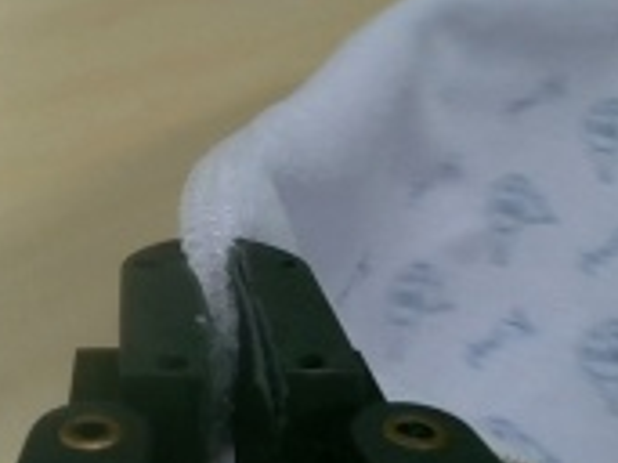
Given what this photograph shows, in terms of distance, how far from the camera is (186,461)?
0.252 ft

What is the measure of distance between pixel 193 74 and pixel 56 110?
8.4 cm

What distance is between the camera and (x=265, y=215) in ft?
0.44

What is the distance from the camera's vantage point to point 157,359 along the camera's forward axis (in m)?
0.08

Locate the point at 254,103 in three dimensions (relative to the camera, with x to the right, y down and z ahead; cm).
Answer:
(-2.9, -6.5, 40.6)

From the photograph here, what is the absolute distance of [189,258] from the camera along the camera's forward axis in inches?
4.33

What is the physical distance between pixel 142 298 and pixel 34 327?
0.18 metres

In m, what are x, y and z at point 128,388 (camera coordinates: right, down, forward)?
(-0.018, 0.016, 0.075)

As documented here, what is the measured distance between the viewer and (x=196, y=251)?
0.371 feet

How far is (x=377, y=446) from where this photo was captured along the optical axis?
0.07 meters

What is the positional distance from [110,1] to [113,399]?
392 millimetres

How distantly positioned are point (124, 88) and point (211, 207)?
10.65 inches

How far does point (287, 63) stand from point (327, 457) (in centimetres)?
38.3

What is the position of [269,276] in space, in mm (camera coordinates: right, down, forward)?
(-5, 6, 97)

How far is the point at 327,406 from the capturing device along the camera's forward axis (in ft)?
0.25

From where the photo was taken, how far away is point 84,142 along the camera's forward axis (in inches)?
13.29

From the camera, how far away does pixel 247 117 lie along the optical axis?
0.39 m
